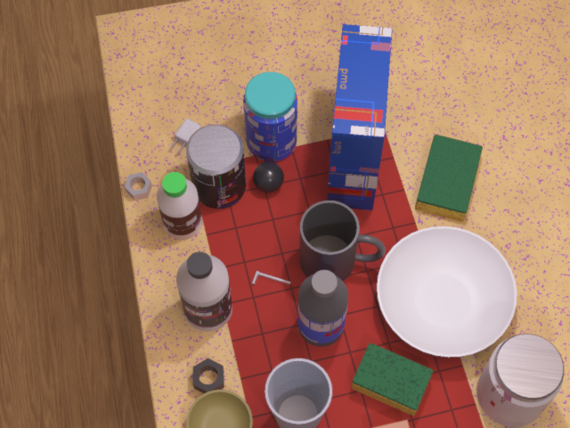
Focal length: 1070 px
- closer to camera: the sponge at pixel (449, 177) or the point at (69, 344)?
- Comparing how far the sponge at pixel (449, 177) and the point at (69, 344) are from the camera, the nearer is the sponge at pixel (449, 177).
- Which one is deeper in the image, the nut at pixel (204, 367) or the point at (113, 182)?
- When the point at (113, 182) and the nut at pixel (204, 367) are compared by camera distance, the farther is the point at (113, 182).
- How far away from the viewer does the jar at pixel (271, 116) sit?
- The distance between the lens and the jar at pixel (271, 116) is 1.38m.
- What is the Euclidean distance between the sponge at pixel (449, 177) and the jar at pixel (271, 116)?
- Measured point to point, the sponge at pixel (449, 177) and the jar at pixel (271, 116) are 0.26m apart.
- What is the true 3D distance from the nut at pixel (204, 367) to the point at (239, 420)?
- The distance separating the nut at pixel (204, 367) and the point at (239, 420) is roughly 0.08m.
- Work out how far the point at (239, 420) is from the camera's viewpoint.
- From the lens, the point at (239, 420) is about 1.33m away.
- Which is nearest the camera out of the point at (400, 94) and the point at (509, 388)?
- When the point at (400, 94) and the point at (509, 388) are compared by distance to the camera, the closer is the point at (509, 388).
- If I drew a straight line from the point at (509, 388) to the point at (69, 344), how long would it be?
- The distance of the point at (509, 388) from the point at (69, 344) is about 1.04m.
